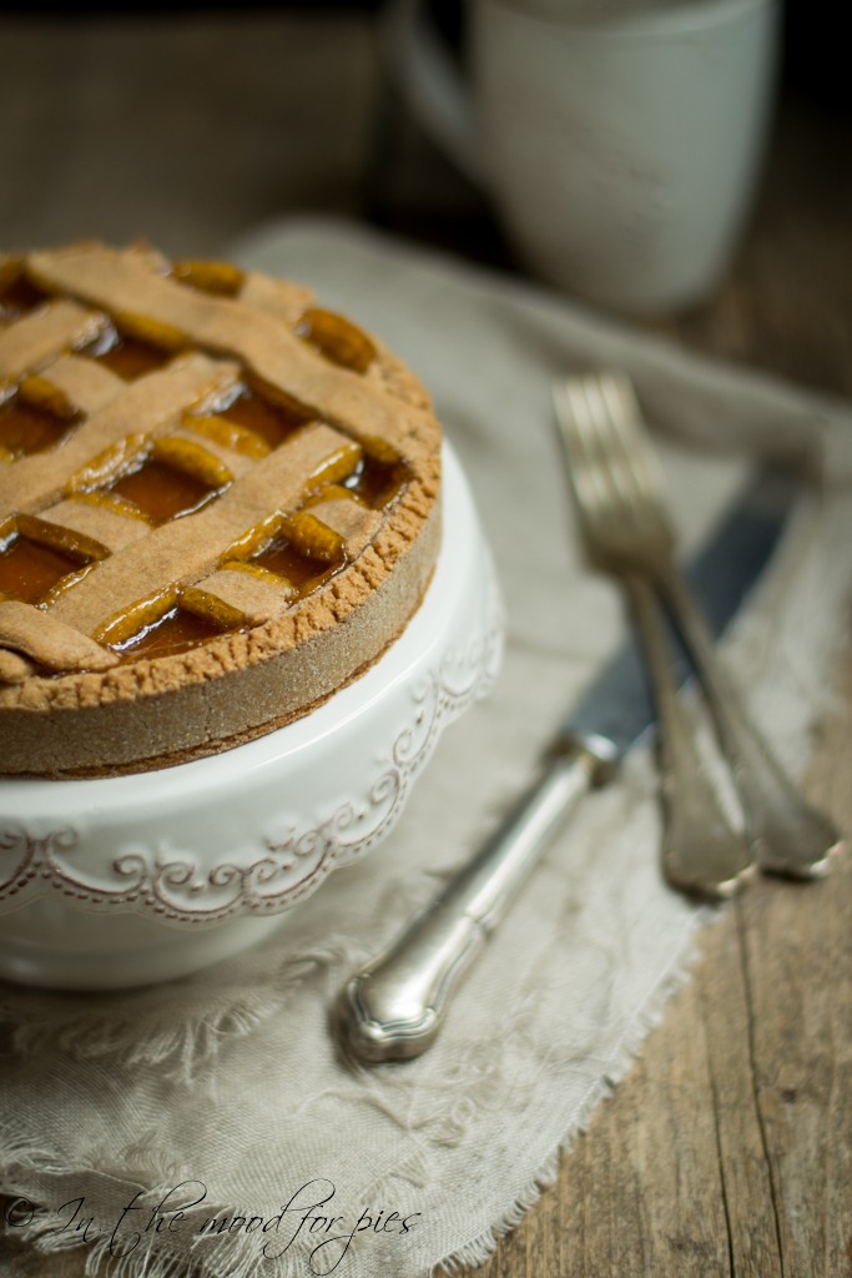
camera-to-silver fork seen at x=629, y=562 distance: 54.6 centimetres
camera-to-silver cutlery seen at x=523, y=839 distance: 46.4 centimetres
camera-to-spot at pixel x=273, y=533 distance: 41.8 centimetres
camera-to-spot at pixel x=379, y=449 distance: 43.2 centimetres
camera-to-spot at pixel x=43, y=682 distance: 38.4 centimetres
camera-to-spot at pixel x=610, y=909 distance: 46.5 centimetres
